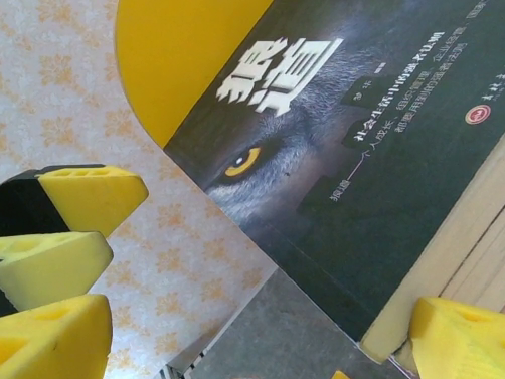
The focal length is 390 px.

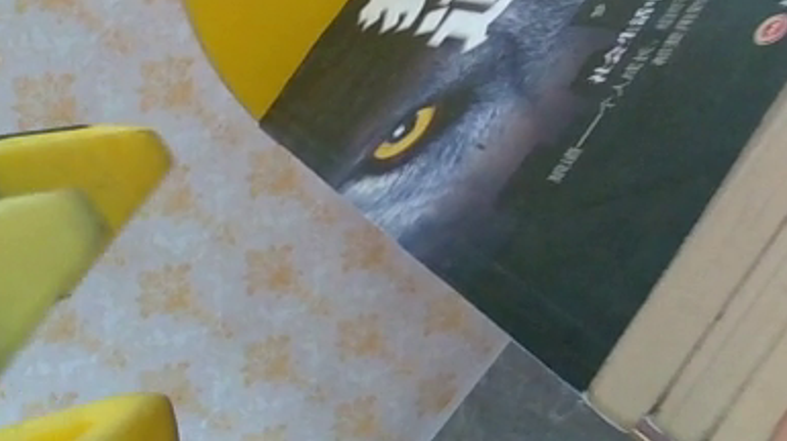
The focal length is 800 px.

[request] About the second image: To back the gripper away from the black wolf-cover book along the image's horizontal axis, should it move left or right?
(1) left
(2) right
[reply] (1) left
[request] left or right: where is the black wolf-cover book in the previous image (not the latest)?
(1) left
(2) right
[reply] (2) right
